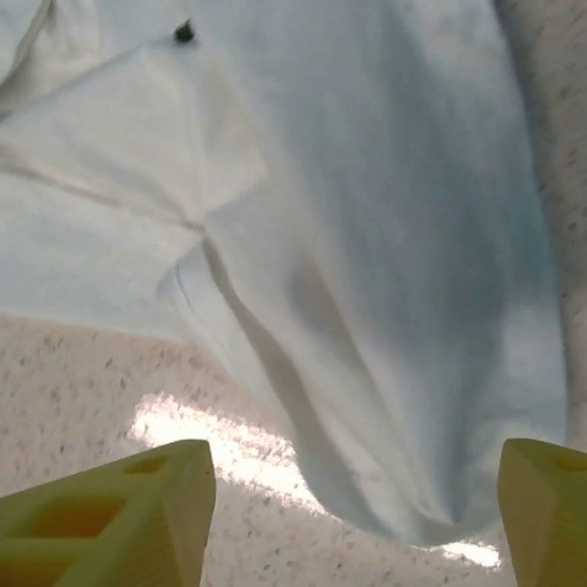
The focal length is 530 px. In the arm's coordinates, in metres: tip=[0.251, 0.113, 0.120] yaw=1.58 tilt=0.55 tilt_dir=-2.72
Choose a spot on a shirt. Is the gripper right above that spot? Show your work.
Shirt: pixel (400, 346)
Where the gripper would land: (415, 382)
Error right in the image ≈ -0.005 m
Error up in the image ≈ 0.012 m
Image right, in the arm's axes = (cos(yaw), sin(yaw)) = (cos(1.58), sin(1.58)) = (-0.009, 1.000)
Image up, in the arm's axes = (-sin(yaw), cos(yaw)) = (-1.000, -0.009)
Move = error right × image right + error up × image up = -0.005 × (-0.009, 1.000) + 0.012 × (-1.000, -0.009) = (-0.012, -0.005) m
New position = tip + move = (0.251, 0.113) + (-0.012, -0.005) = (0.239, 0.108) m
Distance to move = √((-0.012)² + (-0.005)²) = 0.013 m
Lined up (within 0.02 m)? 0.013 < 0.02, so yes
